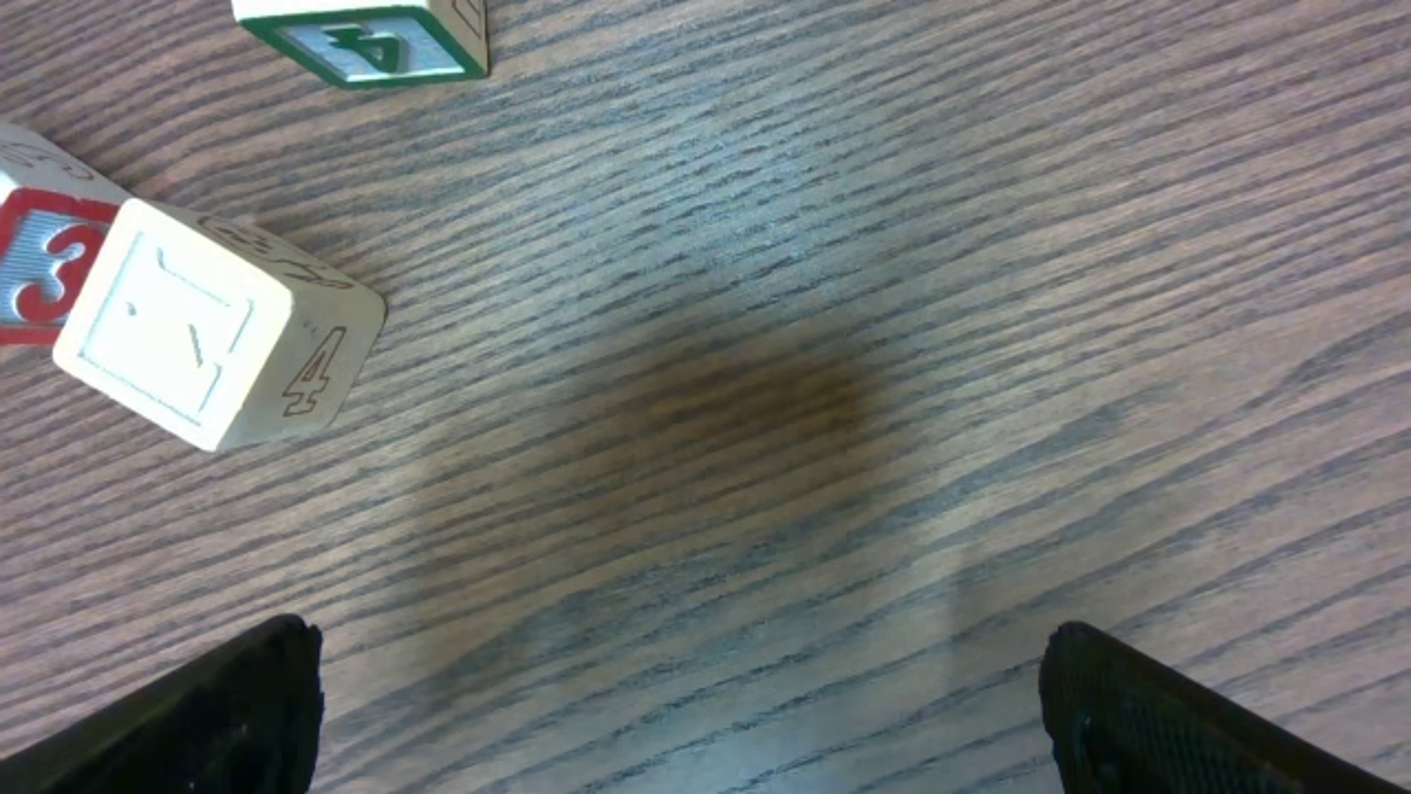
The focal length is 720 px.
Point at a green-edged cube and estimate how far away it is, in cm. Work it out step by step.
Position in the image: (369, 43)
Opposite edges: (272, 44), (486, 44)
Apparent span = 486 - 272 = 214 px
Real span ≈ 3.4 cm
Depth = focal length * real span / apparent span = 720 * 3.4 / 214 = 11.4 cm
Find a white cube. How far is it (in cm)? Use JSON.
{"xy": [223, 329], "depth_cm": 10.9}
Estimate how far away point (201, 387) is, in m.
0.110
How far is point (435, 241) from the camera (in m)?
0.137
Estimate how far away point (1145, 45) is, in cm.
12.8
